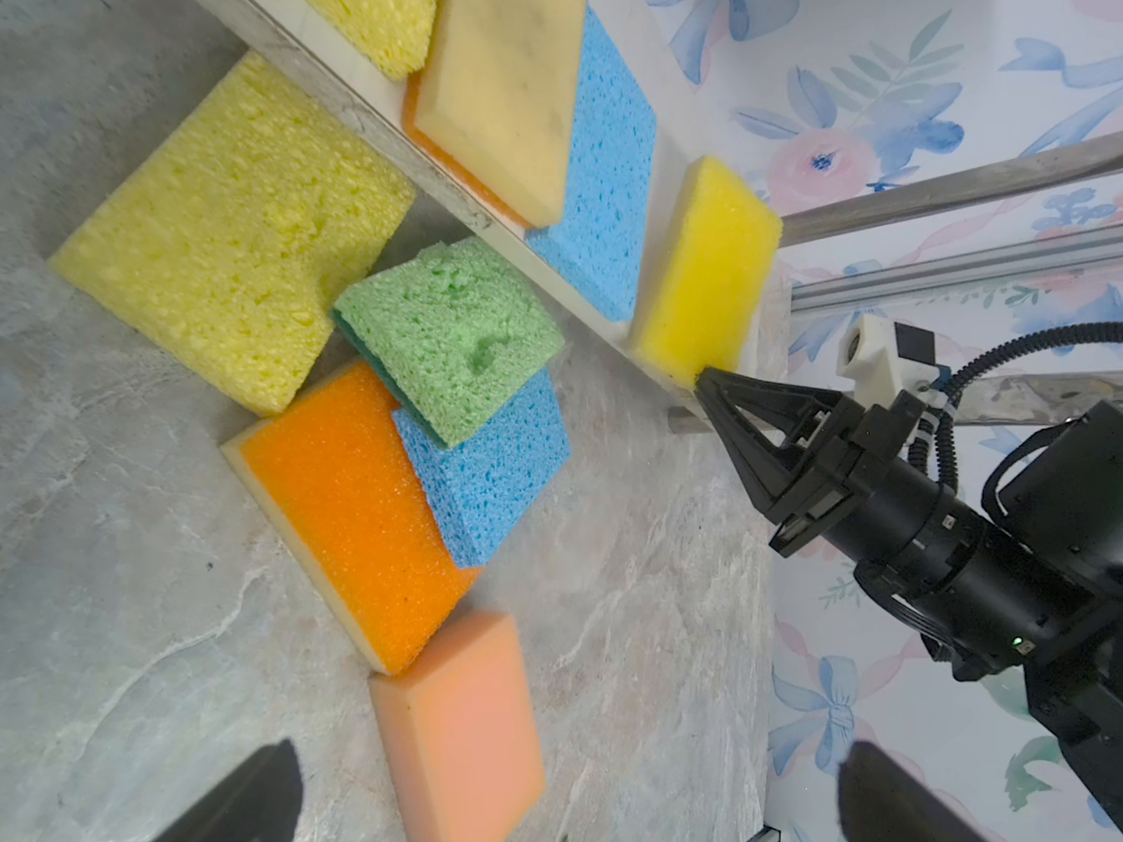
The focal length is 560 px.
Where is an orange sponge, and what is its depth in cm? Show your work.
Position in the image: (326, 471)
Opposite edges: (293, 403), (442, 621)
Size in the image = √((442 − 293)² + (621 − 403)²) = 264 px
Real size ≈ 11.4 cm
Distance from the camera = focal length × real size / size in the image = 560 × 11.4 / 264 = 24.2 cm
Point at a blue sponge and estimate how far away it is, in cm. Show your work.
Position in the image: (589, 247)
Opposite edges: (578, 290), (614, 47)
Size in the image = √((614 − 578)² + (290 − 47)²) = 246 px
Real size ≈ 12.5 cm
Distance from the camera = focal length × real size / size in the image = 560 × 12.5 / 246 = 28.5 cm
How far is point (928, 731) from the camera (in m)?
0.687
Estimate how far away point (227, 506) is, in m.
0.210
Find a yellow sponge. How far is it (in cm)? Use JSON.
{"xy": [221, 252], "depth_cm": 19.4}
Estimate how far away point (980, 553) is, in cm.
27.3
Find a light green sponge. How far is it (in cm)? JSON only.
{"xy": [449, 324], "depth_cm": 24.3}
